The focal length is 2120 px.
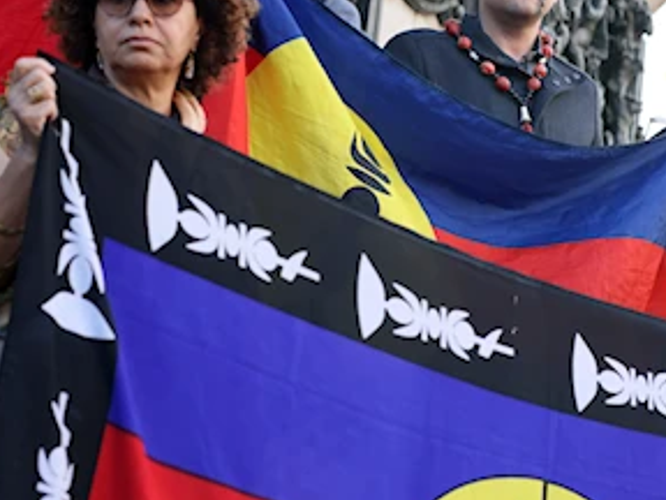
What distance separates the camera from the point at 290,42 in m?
5.13

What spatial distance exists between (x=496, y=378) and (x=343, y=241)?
0.46 m

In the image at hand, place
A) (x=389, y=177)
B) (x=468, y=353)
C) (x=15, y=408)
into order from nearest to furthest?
(x=15, y=408) < (x=468, y=353) < (x=389, y=177)

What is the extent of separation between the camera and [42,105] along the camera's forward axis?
3482 mm

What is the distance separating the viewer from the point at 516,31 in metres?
5.78

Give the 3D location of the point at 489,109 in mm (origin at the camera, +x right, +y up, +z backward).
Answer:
(423, 379, -5729)

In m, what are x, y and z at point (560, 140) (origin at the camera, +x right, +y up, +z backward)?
(0.63, 0.30, -5.86)

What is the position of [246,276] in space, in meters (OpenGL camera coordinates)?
(-0.15, -0.05, -3.75)

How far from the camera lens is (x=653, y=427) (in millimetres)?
4414

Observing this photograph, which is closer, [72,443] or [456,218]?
[72,443]

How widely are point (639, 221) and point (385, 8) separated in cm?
242

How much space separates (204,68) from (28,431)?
1.02 m

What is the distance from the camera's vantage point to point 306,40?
5.19 metres

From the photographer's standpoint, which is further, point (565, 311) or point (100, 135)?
point (565, 311)

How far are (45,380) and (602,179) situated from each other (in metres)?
2.55

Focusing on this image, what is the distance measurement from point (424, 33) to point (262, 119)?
3.09 ft

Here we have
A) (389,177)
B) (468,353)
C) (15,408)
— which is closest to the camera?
(15,408)

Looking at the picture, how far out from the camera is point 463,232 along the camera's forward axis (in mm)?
5411

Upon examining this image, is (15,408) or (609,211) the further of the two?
(609,211)

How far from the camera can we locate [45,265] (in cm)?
342

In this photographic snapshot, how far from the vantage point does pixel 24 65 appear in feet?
11.5

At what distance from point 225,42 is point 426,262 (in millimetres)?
572

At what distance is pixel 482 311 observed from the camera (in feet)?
13.6
